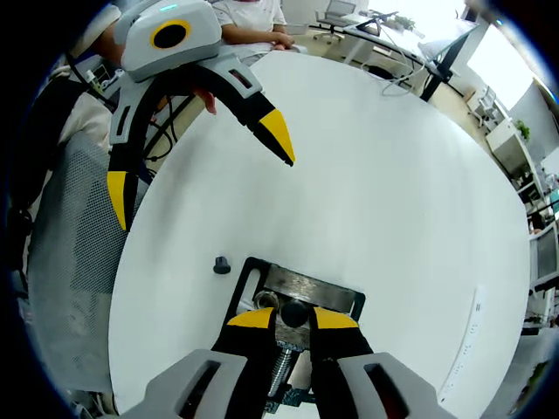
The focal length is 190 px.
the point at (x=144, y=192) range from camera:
218 mm
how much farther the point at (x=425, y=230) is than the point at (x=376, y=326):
38 mm
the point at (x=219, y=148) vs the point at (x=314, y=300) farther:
The point at (x=219, y=148)
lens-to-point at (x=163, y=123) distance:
1028 mm
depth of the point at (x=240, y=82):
115 mm
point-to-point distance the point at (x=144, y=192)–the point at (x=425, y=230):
423 mm
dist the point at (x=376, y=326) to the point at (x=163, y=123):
1616 mm
